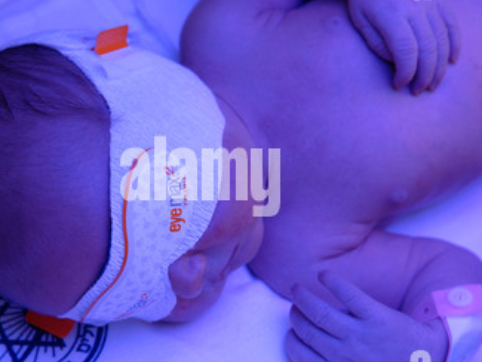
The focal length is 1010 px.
Input: What depth does the camera see the point at (472, 112) at? A rough figure will do.
Output: 0.45 m
Input: Could you estimate how far the orange tape on eye mask near (51, 324) is from the camera? A rough figure will do.
Output: 0.43 m
Input: How much further away from here is the point at (313, 206) than the white eye mask near (150, 181)? A rough figure will do.
Output: 0.07 m
Input: distance camera the point at (441, 330)
A rough figure will do.
Output: 0.41 m
Input: For this image, determine the depth of the point at (353, 152). A rough figure will do.
Output: 0.44 m
